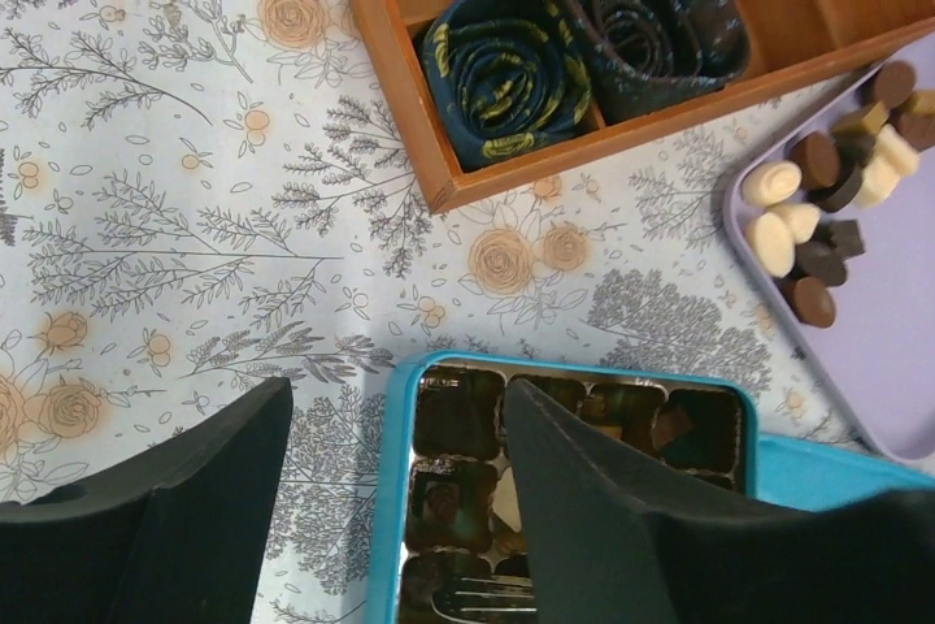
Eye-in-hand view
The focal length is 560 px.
How far is the chocolate seen at [814, 155] from the end of the gripper fingers? Report lengths in cm. Reply in plain English. The chocolate seen at [814, 155] is 34.9cm away.
How far are the tips of the gripper jaws from the wooden divided box seen at [818, 38]? Report lengths in cm. Reply in plain English. That's about 36.1cm.
Work out how far the gripper fingertips are from the purple tray seen at [879, 356]. Report lengths in cm. Reply in plain English. 38.1cm.
